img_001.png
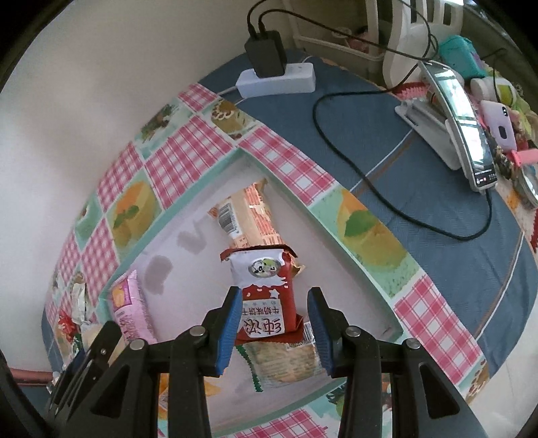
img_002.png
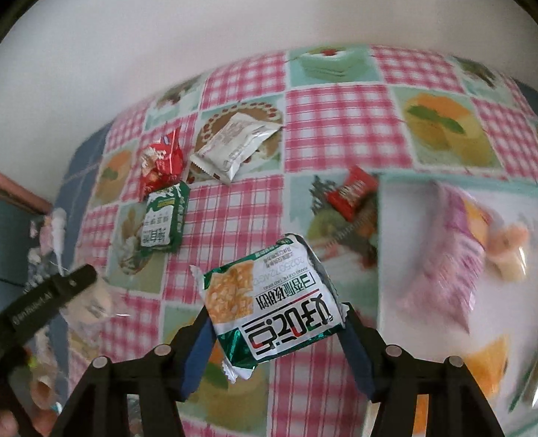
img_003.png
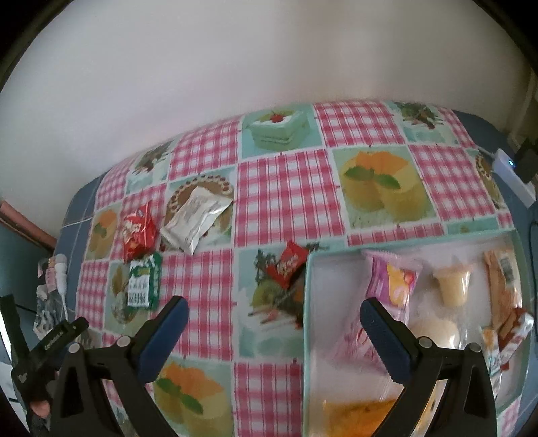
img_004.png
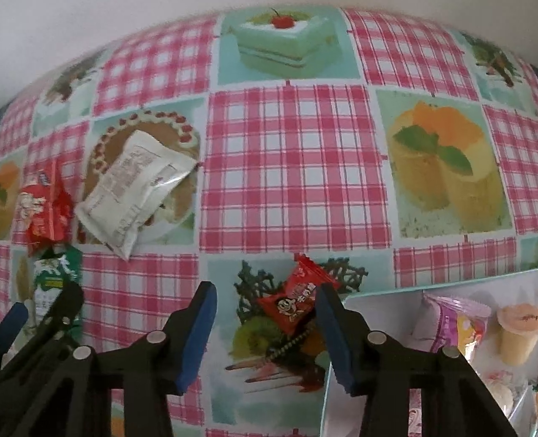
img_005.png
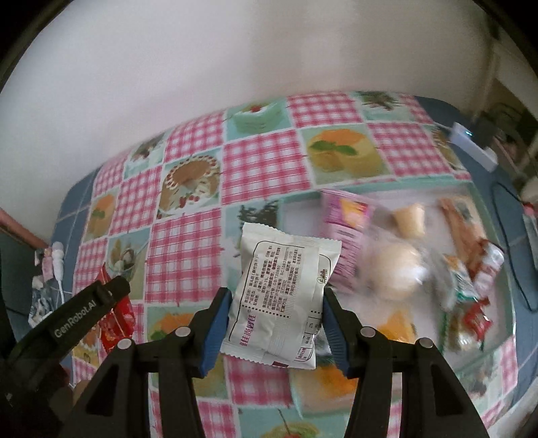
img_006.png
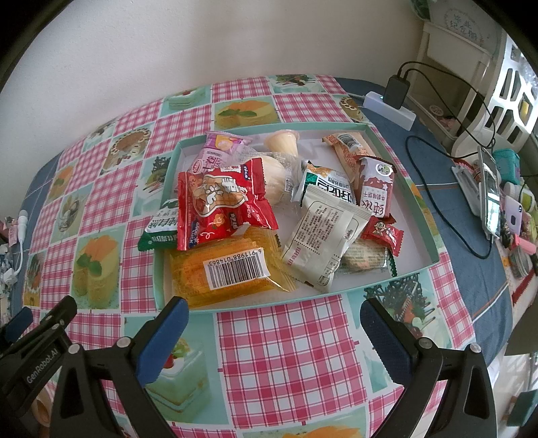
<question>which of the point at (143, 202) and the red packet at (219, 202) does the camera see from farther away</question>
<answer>The point at (143, 202)</answer>
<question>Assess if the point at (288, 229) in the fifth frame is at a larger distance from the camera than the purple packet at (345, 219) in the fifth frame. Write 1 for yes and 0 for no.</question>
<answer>1</answer>
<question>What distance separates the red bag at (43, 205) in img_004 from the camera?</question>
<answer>14.6cm</answer>
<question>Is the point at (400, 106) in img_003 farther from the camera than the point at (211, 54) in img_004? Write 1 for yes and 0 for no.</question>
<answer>1</answer>
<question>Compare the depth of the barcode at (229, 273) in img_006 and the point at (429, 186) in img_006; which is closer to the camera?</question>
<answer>The barcode at (229, 273) in img_006</answer>
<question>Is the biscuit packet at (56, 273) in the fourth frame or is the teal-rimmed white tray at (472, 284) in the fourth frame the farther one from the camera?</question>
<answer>The biscuit packet</answer>
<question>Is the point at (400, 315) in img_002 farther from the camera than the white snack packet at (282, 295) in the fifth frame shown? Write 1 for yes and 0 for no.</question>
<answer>1</answer>
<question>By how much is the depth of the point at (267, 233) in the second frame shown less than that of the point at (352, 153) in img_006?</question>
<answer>3.7cm</answer>
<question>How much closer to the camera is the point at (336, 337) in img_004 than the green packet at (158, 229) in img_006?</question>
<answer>8.7cm</answer>
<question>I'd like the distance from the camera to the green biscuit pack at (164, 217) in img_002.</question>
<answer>20.8cm</answer>
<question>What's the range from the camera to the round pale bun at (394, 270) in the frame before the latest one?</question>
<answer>15.9cm</answer>
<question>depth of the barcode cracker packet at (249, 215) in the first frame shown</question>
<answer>16.8cm</answer>
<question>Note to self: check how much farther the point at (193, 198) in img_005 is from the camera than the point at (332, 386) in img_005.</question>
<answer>13.9cm</answer>
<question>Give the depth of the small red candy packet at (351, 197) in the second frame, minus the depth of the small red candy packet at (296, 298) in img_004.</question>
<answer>3.4cm</answer>
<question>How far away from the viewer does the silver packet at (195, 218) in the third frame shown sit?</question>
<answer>23.4cm</answer>
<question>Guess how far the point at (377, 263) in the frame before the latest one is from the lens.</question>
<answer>17.0cm</answer>
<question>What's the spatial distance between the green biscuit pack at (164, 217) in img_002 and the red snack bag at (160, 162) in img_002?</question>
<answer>6.6cm</answer>
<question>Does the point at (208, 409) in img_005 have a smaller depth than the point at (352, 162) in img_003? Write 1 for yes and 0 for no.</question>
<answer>1</answer>
